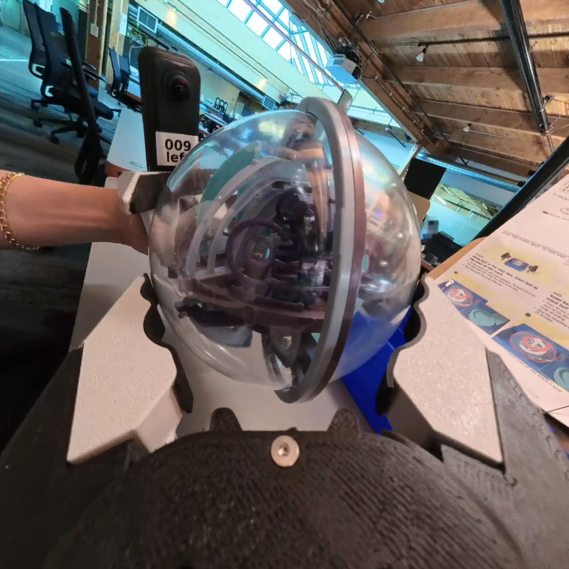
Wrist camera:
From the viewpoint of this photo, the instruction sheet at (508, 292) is 43 cm away.
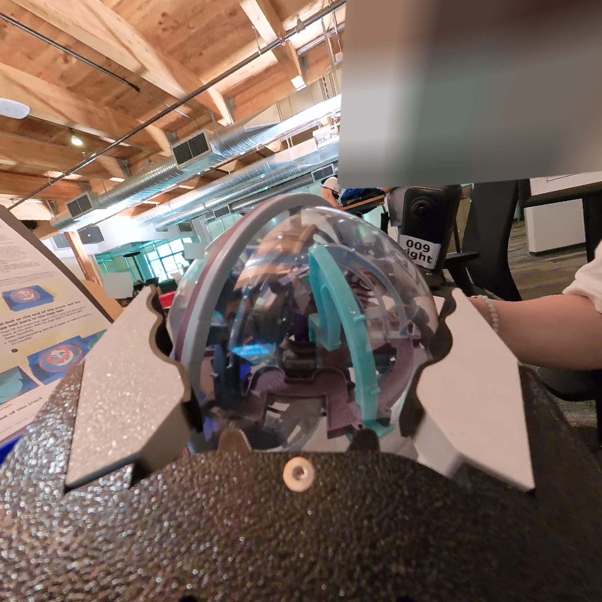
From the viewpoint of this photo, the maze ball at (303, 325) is 12 cm away.
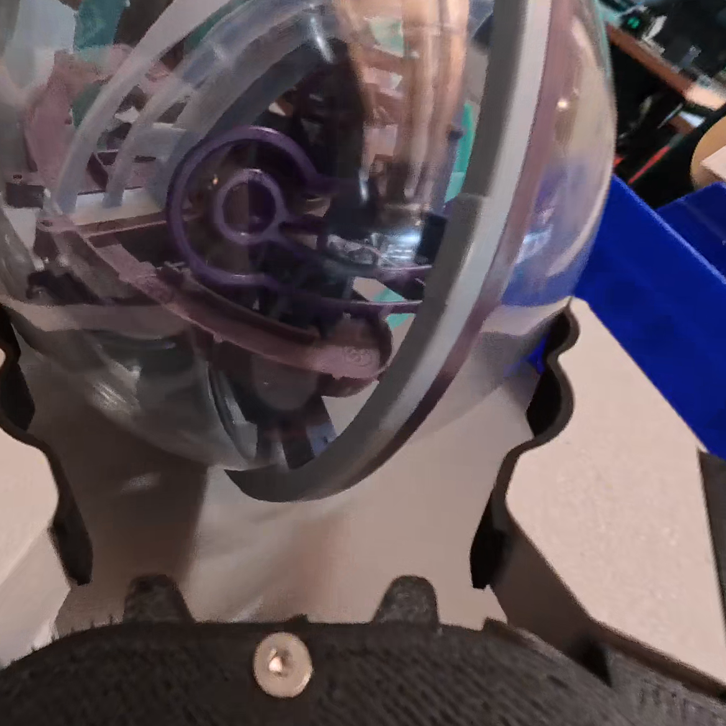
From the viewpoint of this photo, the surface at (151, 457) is 16 cm away.
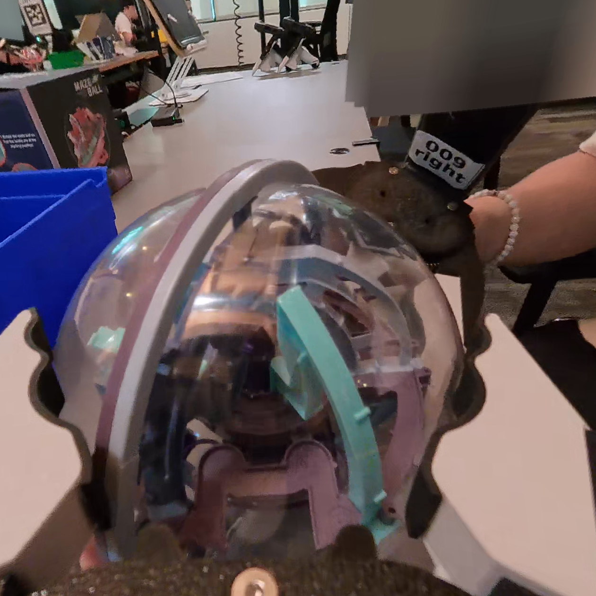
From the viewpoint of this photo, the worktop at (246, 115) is 103 cm away.
